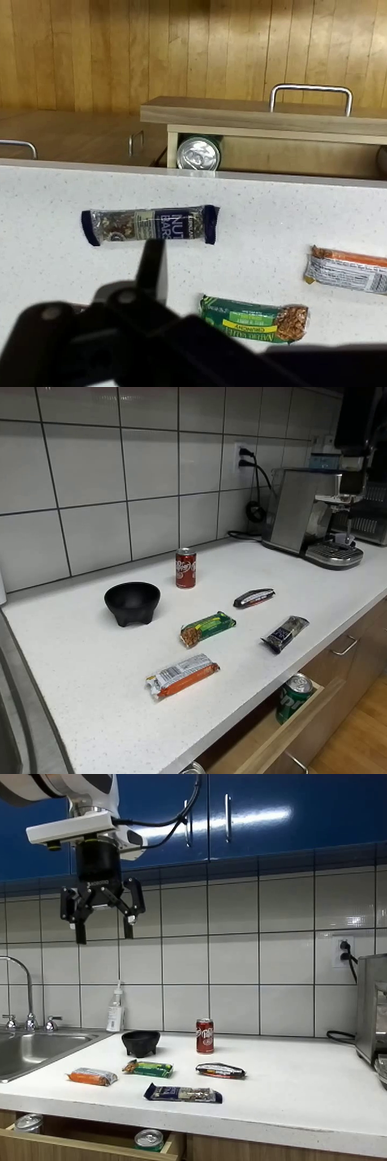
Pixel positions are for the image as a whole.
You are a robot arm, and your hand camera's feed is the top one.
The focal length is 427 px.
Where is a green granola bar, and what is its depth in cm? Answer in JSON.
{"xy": [255, 318], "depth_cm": 51.6}
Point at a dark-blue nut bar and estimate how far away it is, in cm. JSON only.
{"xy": [149, 225], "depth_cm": 49.2}
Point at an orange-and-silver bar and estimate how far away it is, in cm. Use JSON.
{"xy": [351, 271], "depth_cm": 48.7}
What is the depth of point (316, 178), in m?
0.50
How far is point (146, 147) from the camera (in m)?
0.76
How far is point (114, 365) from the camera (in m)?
0.11
